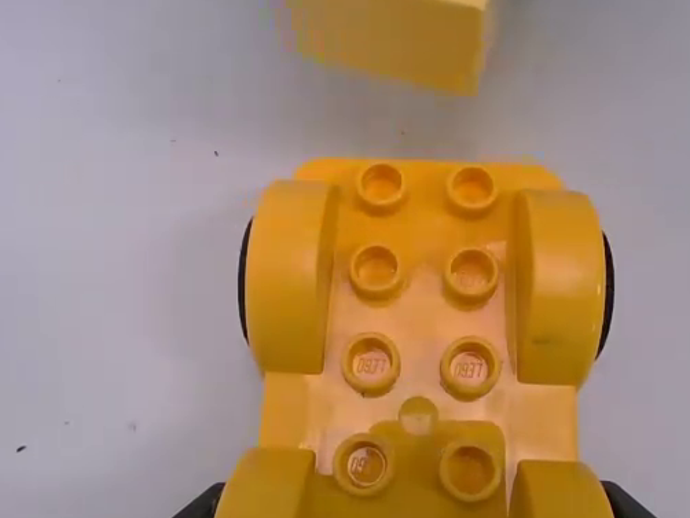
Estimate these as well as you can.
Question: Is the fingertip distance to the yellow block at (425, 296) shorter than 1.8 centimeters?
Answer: Nope

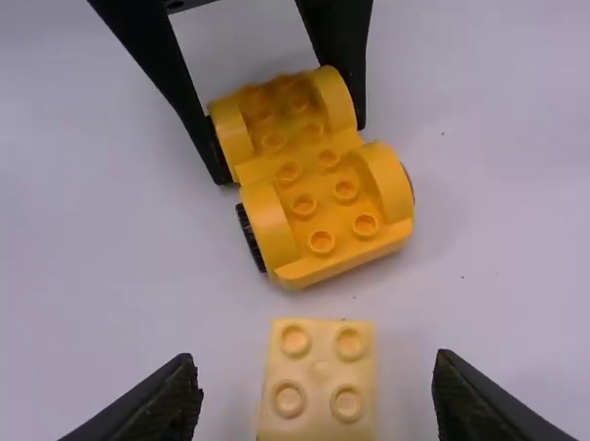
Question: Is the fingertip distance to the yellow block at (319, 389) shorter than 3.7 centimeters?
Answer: Yep

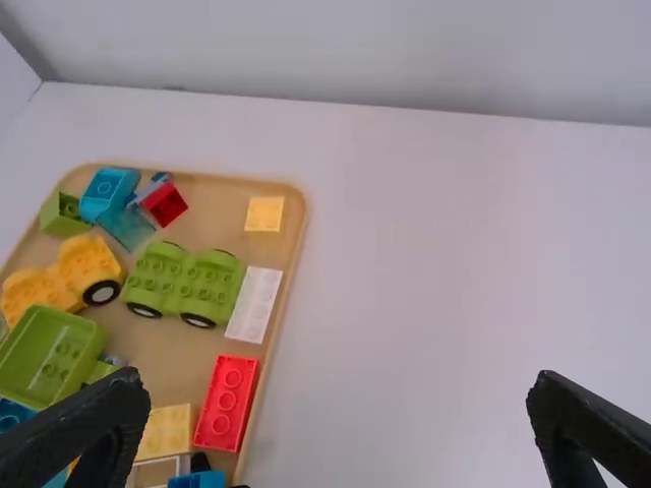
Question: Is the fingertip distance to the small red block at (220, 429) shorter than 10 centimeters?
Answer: Nope

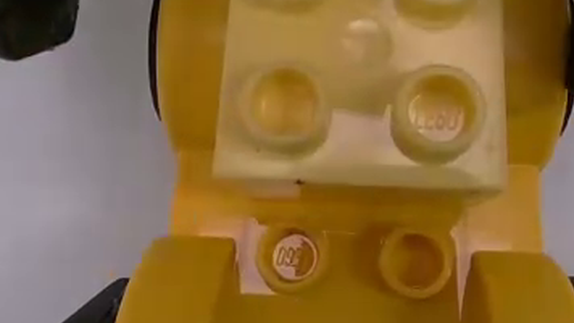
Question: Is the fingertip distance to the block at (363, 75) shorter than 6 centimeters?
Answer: Yep

